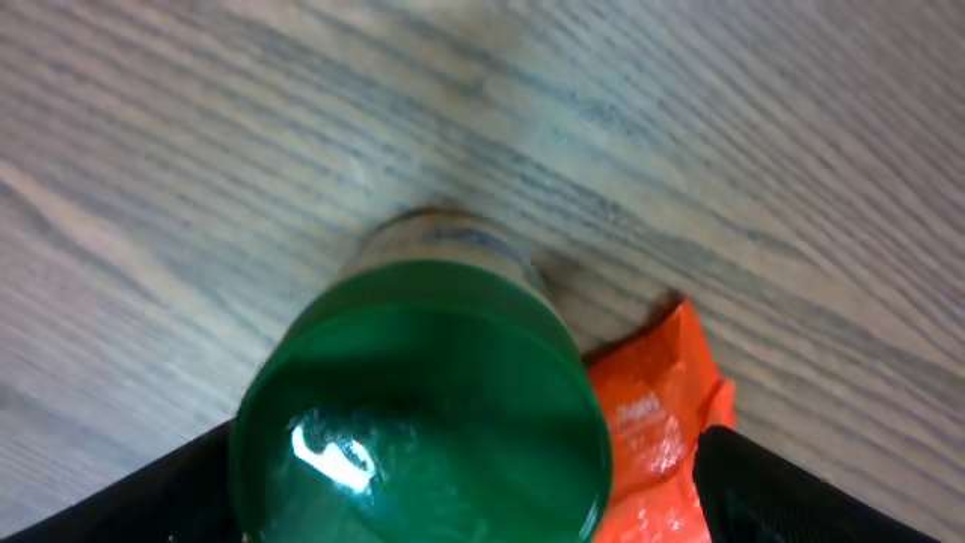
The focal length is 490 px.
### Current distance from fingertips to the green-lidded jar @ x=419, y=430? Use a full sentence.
The straight-line distance between the gripper tips and the green-lidded jar @ x=419, y=430 is 22 mm.

